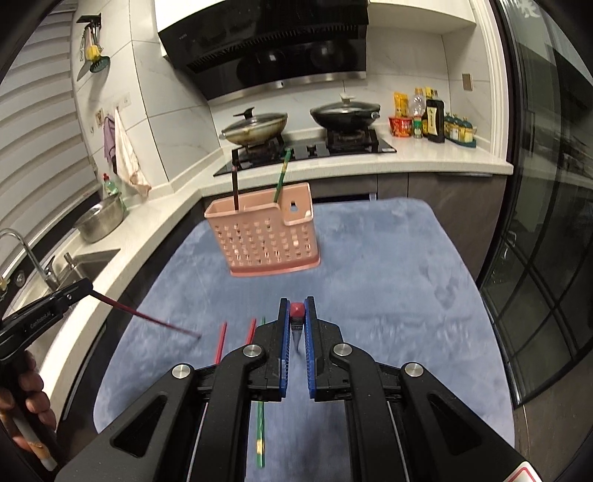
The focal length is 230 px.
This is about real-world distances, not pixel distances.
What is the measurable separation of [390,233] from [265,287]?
0.29 metres

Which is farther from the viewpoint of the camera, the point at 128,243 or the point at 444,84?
the point at 444,84

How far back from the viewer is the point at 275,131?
0.93 metres

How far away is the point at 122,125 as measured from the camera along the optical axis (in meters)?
0.66

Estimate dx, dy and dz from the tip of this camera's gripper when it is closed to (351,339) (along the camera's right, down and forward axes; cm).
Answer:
(7.6, 9.4, 17.7)

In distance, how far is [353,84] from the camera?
99.7 cm

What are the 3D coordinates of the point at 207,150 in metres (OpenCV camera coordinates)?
(-0.509, -0.554, 1.139)

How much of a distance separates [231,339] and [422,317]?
0.30 meters

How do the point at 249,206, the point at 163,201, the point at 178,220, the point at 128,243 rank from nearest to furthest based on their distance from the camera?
the point at 249,206 < the point at 128,243 < the point at 178,220 < the point at 163,201

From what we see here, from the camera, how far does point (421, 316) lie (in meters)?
0.31

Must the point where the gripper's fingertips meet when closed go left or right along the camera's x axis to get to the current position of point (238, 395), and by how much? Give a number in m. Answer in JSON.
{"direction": "left", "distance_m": 0.018}

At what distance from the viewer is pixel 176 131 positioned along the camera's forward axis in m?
0.85

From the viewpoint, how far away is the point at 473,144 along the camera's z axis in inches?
30.99

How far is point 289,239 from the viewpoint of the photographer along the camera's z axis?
1.318ft

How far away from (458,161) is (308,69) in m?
0.83

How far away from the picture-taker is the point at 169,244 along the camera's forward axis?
26.02 inches

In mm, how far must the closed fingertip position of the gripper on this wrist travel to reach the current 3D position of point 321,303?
249

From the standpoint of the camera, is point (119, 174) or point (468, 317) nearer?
point (468, 317)

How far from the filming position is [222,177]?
2.850 ft

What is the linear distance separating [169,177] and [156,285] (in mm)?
564

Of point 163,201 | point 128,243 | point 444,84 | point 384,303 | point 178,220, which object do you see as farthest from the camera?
point 444,84

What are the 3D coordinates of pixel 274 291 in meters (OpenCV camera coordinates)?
(-0.044, 0.077, 0.411)

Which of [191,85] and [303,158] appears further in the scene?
[191,85]

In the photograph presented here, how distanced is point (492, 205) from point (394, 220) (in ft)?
2.24

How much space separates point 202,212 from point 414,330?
85.9 centimetres

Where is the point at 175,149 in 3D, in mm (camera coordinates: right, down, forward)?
(-555, -453, 865)

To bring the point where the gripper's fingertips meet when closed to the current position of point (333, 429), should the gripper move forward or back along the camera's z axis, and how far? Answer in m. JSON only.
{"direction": "forward", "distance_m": 0.080}
